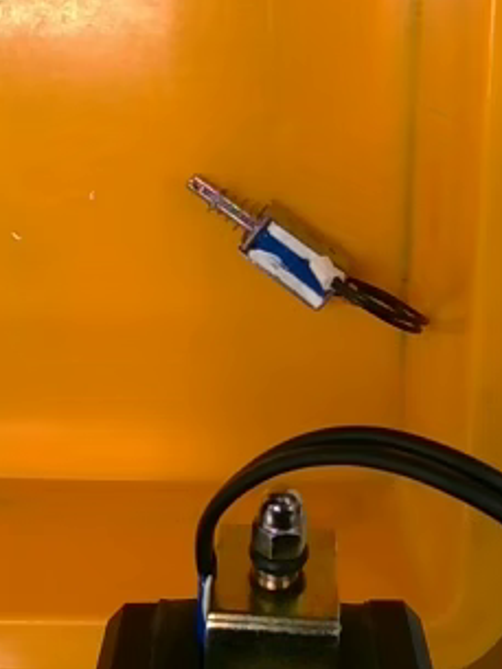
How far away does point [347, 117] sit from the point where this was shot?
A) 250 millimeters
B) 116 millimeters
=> A)
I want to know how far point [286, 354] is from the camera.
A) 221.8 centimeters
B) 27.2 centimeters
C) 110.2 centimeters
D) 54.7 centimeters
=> B)
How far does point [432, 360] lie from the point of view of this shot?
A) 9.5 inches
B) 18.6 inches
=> A)
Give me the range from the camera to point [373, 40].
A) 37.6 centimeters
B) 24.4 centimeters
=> B)
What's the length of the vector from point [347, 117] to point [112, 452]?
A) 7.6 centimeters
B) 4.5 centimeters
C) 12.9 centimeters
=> C)
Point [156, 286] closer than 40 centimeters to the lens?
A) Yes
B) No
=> A)
